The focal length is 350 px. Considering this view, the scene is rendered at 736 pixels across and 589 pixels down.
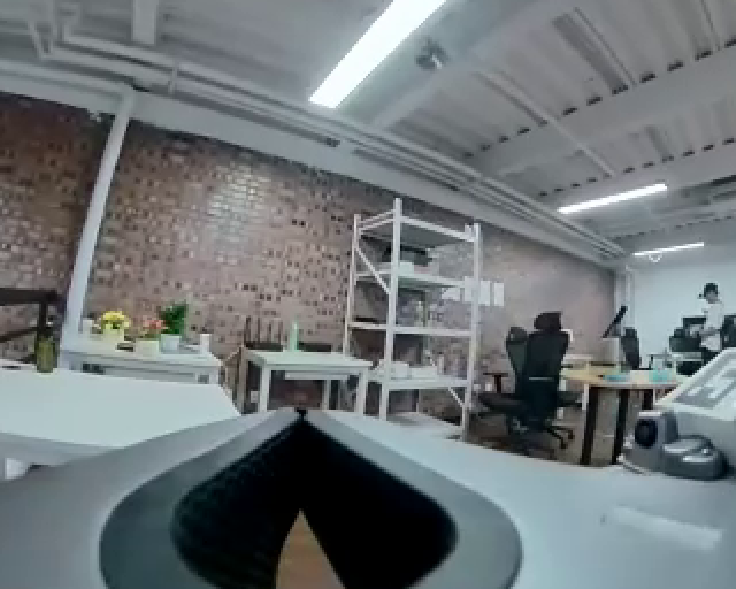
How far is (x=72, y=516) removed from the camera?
4.6 centimetres

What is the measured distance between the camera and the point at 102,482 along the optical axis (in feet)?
0.19

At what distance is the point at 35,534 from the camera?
0.04 metres

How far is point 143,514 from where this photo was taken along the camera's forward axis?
54 millimetres
